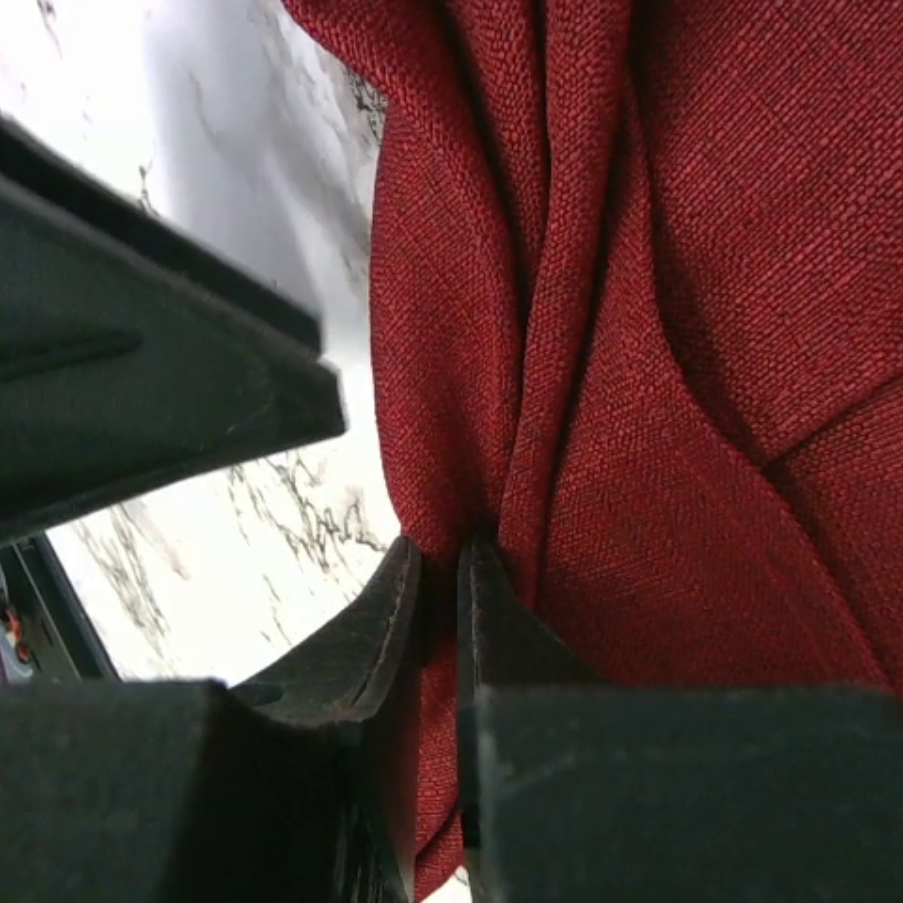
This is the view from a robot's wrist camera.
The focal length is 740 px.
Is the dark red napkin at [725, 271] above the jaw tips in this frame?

yes

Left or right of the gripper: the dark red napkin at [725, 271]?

right

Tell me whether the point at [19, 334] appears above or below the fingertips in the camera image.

above

